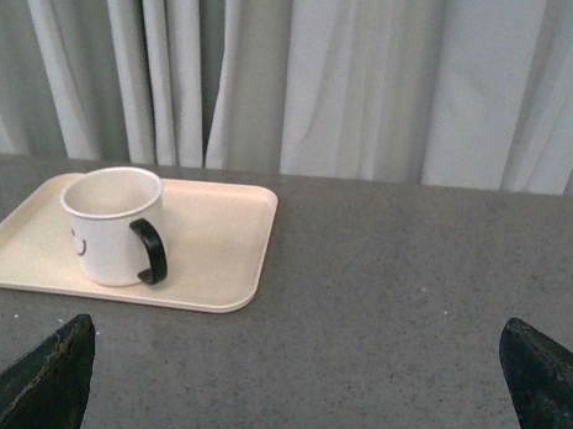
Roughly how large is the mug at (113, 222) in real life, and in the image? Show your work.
True span ≈ 12.0 cm
Edge pixels: (110, 168), (117, 285)
Apparent span = √((117 − 110)² + (285 − 168)²) = 117 px
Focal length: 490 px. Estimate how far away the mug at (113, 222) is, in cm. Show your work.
Depth = focal length × true span / apparent span = 490 × 12.0 / 117 = 50.3 cm
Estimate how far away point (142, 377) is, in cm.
38.8
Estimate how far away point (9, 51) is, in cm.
67.2
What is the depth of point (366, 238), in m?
0.555
